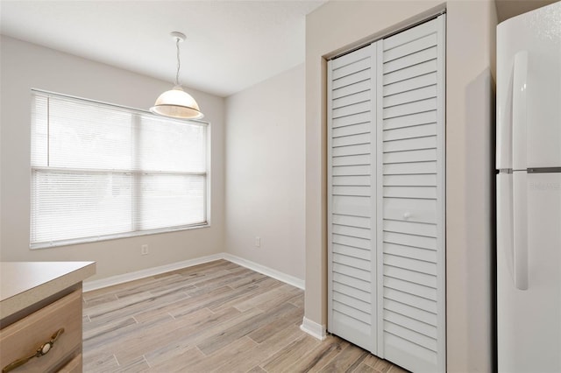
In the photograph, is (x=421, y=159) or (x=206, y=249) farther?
(x=206, y=249)

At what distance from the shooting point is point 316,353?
6.04 feet

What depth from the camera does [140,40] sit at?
2523 mm

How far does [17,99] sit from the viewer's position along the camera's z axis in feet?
8.18

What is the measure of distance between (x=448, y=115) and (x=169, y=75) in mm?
3239

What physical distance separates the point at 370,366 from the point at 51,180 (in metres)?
3.49

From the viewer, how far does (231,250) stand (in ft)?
13.3

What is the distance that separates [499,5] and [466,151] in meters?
1.04

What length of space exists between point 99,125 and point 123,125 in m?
0.25

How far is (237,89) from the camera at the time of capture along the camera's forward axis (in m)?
3.86

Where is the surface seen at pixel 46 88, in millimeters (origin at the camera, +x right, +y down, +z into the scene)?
(-2434, -1015, 2645)

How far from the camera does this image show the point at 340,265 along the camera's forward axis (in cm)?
198

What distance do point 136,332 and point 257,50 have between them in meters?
2.89

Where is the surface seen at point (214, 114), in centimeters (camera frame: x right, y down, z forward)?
(-106, -116, 408)

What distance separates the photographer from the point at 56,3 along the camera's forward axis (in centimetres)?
201

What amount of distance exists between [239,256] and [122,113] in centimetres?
253

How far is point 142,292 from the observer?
2875mm

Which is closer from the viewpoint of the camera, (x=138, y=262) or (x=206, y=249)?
(x=138, y=262)

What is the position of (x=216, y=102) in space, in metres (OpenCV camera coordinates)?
(-1.04, -1.35, 4.10)

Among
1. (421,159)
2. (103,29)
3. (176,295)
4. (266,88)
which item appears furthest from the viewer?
(266,88)

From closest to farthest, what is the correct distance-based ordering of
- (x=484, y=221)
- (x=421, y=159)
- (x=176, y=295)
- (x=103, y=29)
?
(x=484, y=221) < (x=421, y=159) < (x=103, y=29) < (x=176, y=295)

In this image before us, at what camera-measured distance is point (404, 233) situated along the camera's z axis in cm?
162

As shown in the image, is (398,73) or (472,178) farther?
(398,73)
